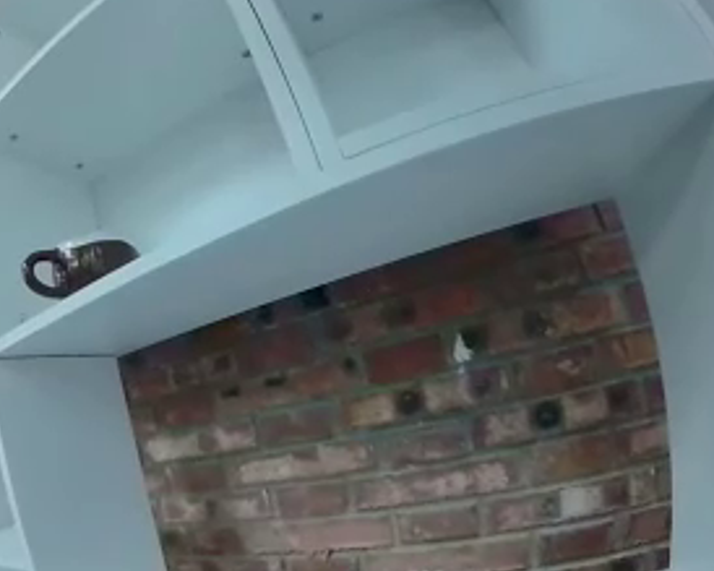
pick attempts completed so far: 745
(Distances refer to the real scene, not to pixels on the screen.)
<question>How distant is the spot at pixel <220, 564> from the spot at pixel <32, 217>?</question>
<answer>0.650 metres</answer>
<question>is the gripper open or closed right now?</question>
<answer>i can't tell, since no gripper is visible in the photo.</answer>
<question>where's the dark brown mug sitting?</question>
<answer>it's on the white shelf at the left, above the brick area.</answer>
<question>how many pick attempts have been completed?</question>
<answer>745 pick attempts</answer>
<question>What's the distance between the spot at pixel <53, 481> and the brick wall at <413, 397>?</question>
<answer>0.484 metres</answer>
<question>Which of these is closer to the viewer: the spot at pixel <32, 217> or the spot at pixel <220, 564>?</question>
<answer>the spot at pixel <32, 217></answer>
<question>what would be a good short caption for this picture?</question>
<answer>white shelving around a brick wall</answer>
